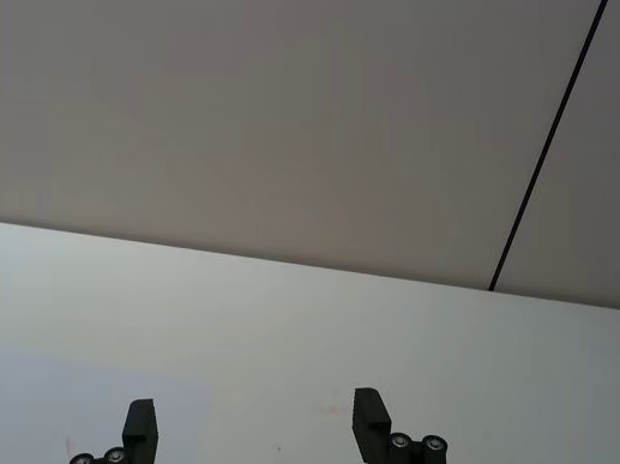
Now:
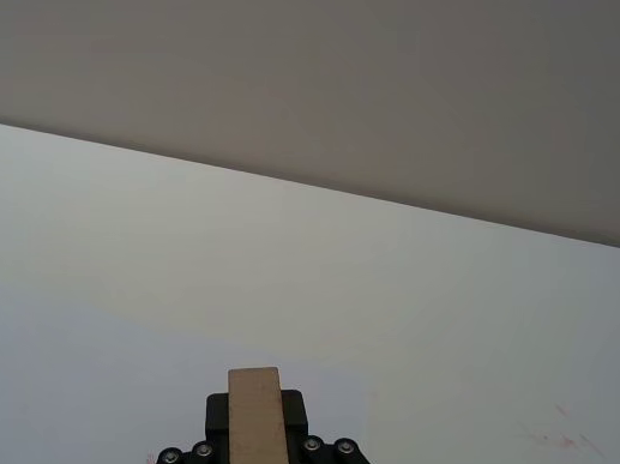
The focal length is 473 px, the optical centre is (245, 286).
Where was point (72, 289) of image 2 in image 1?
[20, 341]
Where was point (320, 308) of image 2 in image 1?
[193, 342]
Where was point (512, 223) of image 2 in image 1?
[348, 271]
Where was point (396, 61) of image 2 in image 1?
[246, 167]
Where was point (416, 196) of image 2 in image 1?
[278, 256]
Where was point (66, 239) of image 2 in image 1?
[16, 306]
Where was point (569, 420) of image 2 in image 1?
[345, 401]
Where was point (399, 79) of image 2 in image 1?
[251, 179]
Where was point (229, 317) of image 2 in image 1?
[129, 352]
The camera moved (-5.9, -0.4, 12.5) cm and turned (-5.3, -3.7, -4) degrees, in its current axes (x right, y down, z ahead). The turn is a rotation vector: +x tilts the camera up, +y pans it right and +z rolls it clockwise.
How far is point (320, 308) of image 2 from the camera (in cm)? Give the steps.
In image 1: (193, 342)
Lens distortion: small
Without the rotation = (193, 342) rotated by (5.3, 3.7, 4) degrees = (222, 295)
Parallax in x = 222 - 320 = -98 px
Pixels from centre = 222 - 245 = -23 px
Depth = (focal length * move right - pixels from centre * move ahead) / parallax = (473 * (-5.9) - (-23) * 12.5) / (-98) = (-2790.7 - (-287.5)) / (-98) = -2503.2 / (-98) = 25.5 cm
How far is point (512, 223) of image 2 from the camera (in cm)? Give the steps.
In image 1: (348, 271)
Lens distortion: small
Without the rotation = (348, 271) rotated by (5.3, 3.7, 4) degrees = (384, 235)
Parallax in x = 384 - 512 = -128 px
Pixels from centre = 384 - 245 = 139 px
Depth = (focal length * move right - pixels from centre * move ahead) / parallax = (473 * (-5.9) - 139 * 12.5) / (-128) = (-2790.7 - 1737.5) / (-128) = -4528.2 / (-128) = 35.4 cm
